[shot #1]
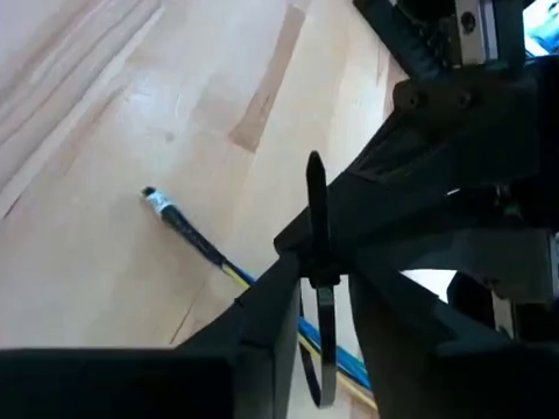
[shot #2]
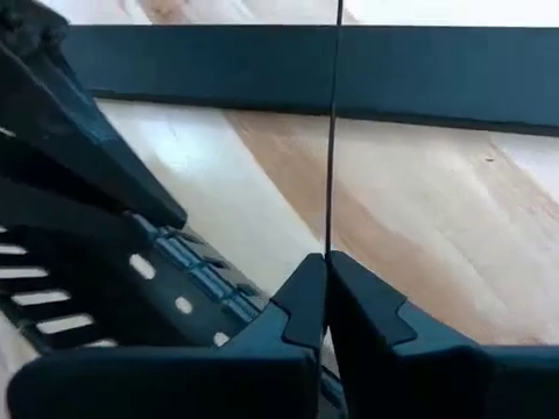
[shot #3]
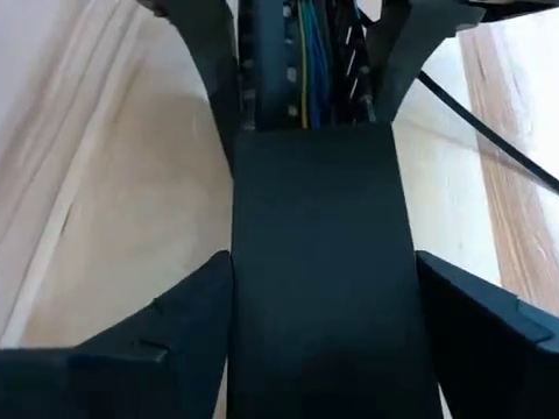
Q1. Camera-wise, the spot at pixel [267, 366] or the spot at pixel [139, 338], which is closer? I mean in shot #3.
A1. the spot at pixel [139, 338]

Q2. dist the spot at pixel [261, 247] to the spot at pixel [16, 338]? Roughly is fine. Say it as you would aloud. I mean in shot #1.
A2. one hundred thirteen millimetres

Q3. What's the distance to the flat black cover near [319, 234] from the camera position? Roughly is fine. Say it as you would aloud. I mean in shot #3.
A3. ninety-six millimetres

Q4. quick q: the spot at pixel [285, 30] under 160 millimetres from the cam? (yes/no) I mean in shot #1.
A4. no

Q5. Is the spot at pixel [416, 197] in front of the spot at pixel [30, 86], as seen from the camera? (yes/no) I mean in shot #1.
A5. yes

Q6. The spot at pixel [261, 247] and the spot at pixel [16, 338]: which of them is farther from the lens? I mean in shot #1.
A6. the spot at pixel [261, 247]

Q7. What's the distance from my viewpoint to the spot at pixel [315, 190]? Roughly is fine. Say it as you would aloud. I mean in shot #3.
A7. one hundred one millimetres

